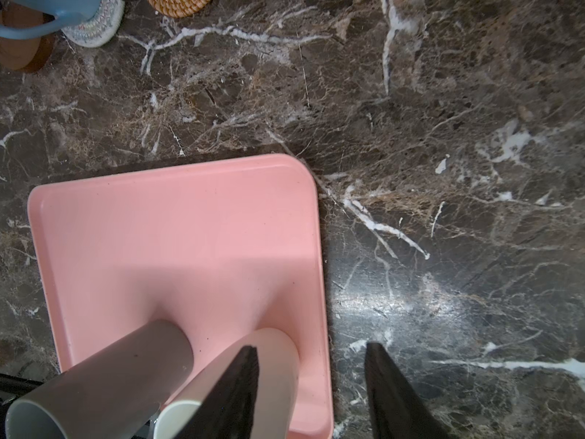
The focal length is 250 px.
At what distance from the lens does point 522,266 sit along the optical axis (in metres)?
0.17

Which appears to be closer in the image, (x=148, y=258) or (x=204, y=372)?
(x=204, y=372)

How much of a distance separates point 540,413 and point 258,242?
10.38 inches

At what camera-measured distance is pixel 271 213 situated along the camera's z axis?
0.23m

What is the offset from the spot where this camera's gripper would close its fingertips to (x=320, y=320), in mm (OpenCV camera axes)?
(20, 38, 135)

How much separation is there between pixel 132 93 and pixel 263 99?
0.508ft

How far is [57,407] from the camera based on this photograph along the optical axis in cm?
19.4

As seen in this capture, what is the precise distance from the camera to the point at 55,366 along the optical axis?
39.5cm

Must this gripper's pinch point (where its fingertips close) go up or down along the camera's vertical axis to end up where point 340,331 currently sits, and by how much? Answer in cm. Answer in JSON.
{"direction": "down", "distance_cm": 4.8}

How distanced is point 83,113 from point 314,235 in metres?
0.30

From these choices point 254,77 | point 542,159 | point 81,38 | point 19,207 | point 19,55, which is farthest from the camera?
point 19,207

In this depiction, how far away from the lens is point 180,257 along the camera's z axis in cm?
27.9

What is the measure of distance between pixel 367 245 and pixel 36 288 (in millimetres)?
469

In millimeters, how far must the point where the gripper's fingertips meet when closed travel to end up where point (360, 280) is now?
131

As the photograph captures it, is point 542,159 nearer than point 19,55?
Yes

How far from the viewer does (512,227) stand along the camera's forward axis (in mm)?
168

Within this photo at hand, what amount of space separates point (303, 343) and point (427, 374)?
0.11 m

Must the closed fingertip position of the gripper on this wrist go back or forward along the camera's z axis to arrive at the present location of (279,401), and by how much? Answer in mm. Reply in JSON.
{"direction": "forward", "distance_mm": 80}

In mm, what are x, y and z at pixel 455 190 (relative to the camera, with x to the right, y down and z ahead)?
(125, -21, 179)

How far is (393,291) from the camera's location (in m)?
0.20

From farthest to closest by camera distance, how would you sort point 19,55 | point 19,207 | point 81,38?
point 19,207 → point 19,55 → point 81,38

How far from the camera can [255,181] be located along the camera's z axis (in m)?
0.23

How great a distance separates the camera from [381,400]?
0.07m

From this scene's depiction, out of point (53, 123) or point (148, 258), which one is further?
point (53, 123)

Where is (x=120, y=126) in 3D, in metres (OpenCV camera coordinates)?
(-0.189, -0.096, 0.289)

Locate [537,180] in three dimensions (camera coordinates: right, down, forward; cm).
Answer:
(17.3, -2.6, 15.9)

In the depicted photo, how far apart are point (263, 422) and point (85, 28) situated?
387 mm
